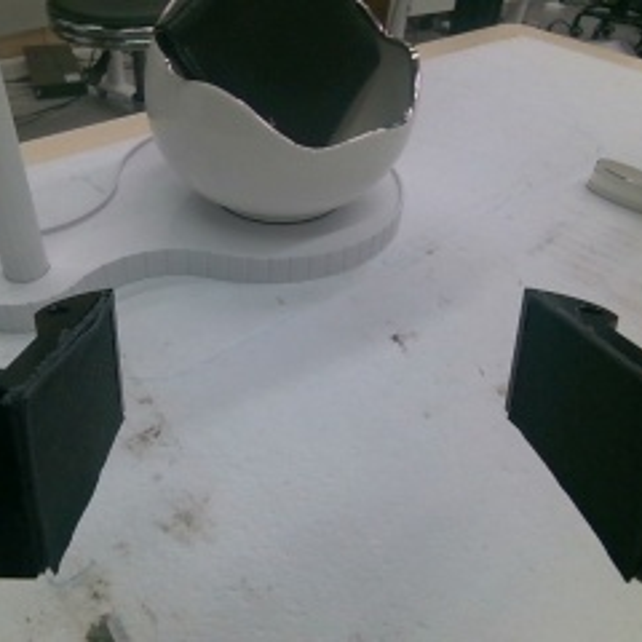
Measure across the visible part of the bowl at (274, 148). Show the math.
Actual span ≈ 12.6 cm
Edge pixels: (148, 111), (413, 111)
Span in the image = 413 - 148 = 265 px
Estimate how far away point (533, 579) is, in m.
0.185
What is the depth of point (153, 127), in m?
0.281
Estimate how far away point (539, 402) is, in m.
0.100
